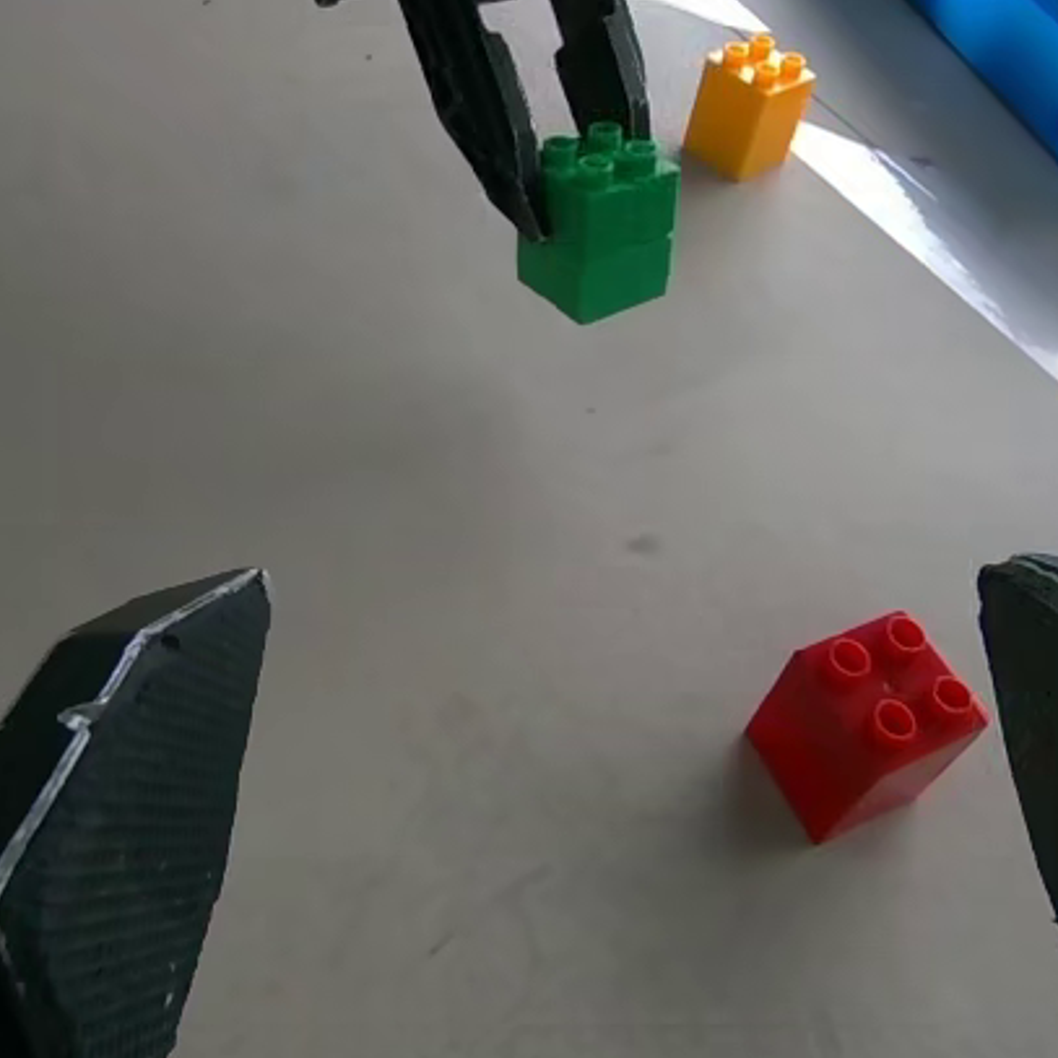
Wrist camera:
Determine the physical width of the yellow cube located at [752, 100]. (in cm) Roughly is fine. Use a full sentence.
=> To fit around the yellow cube located at [752, 100], the fingers should spread 4 centimeters.
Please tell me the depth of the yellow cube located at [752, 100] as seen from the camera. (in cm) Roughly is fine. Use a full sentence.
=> From the viewpoint of this photo, the yellow cube located at [752, 100] is 35 centimeters away.
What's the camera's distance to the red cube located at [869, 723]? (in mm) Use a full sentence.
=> The z-distance from the camera to the red cube located at [869, 723] is 200 millimeters.
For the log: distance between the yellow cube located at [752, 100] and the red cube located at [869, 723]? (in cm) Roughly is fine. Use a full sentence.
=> The straight-line distance between the yellow cube located at [752, 100] and the red cube located at [869, 723] is 24 centimeters.
